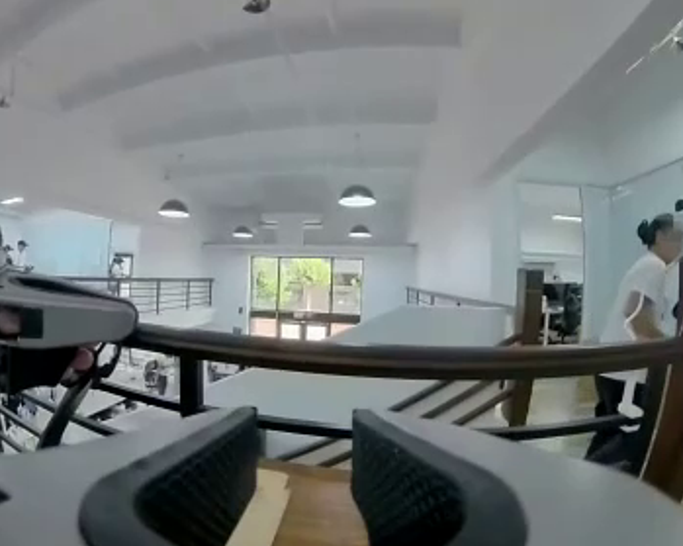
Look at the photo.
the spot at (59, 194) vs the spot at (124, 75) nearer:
the spot at (124, 75)
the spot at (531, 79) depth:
4.9 feet
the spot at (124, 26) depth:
6.6 feet
